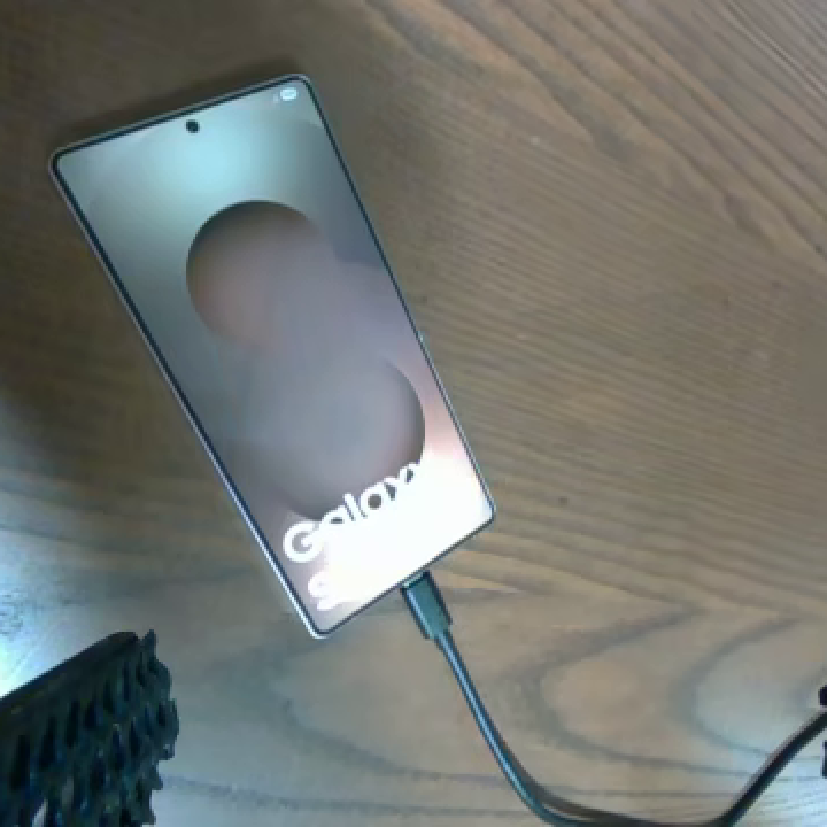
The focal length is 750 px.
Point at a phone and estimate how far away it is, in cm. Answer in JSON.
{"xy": [210, 191], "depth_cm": 21.6}
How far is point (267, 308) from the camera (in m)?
0.23
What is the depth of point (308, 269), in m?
0.23
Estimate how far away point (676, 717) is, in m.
0.36
